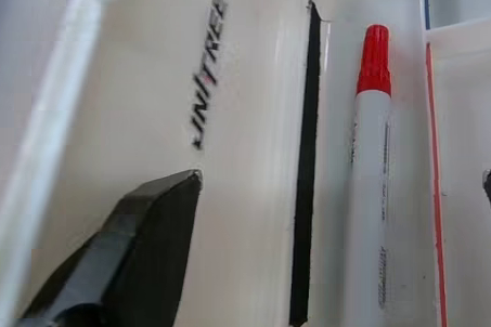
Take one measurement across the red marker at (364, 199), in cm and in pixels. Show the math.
Physical span: about 1.3 cm
Edges: (349, 199), (386, 201)
Span in pixels = sqrt((386 - 349)^2 + (201 - 199)^2) = 37 px
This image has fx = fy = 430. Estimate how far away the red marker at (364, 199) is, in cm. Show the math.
Distance = focal length * physical span / span in pixels = 430 * 1.3 / 37 = 15.1 cm
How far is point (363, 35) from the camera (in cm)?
18.3
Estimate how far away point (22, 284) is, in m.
0.07
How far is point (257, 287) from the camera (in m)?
0.15
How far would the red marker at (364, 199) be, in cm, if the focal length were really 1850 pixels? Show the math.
Distance = focal length * physical span / span in pixels = 1850 * 1.3 / 37 = 65.0 cm
